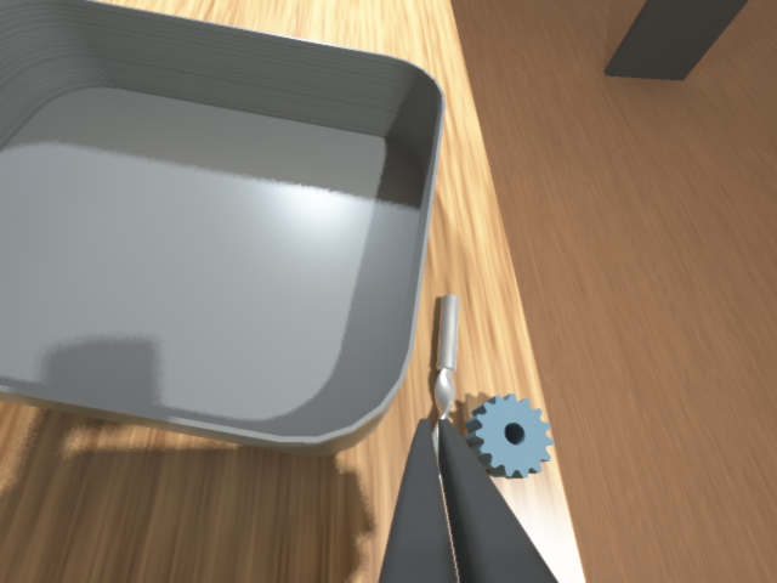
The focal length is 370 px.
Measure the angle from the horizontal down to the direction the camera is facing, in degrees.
around 62°
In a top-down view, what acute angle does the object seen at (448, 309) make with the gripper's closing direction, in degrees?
around 82°
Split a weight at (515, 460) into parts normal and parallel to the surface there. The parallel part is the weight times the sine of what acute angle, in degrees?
around 0°
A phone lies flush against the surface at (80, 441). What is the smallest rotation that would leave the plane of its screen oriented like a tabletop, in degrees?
around 0°
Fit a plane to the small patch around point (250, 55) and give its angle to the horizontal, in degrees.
around 90°
